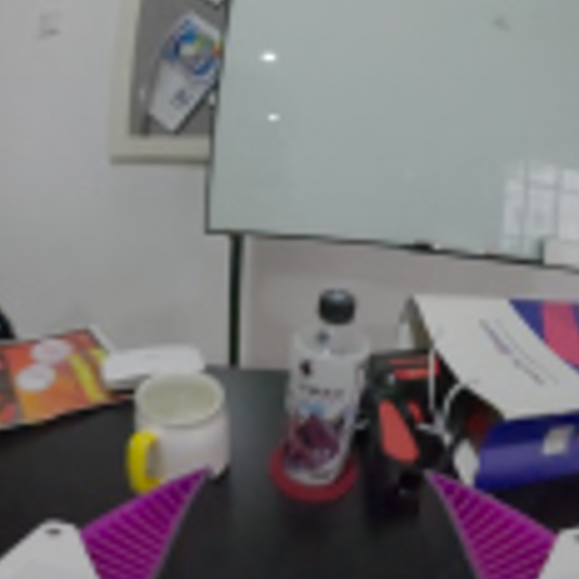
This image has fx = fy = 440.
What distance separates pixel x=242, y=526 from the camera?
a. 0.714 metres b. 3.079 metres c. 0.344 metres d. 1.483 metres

c.

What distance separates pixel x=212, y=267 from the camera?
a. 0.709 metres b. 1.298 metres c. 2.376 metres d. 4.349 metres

b.

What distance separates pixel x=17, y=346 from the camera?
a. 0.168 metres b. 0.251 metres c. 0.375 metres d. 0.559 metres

d.

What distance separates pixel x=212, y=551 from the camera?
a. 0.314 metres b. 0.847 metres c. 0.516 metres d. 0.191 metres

a.

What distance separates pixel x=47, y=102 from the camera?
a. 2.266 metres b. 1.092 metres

b.

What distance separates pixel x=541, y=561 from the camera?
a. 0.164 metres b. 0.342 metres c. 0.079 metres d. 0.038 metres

c.

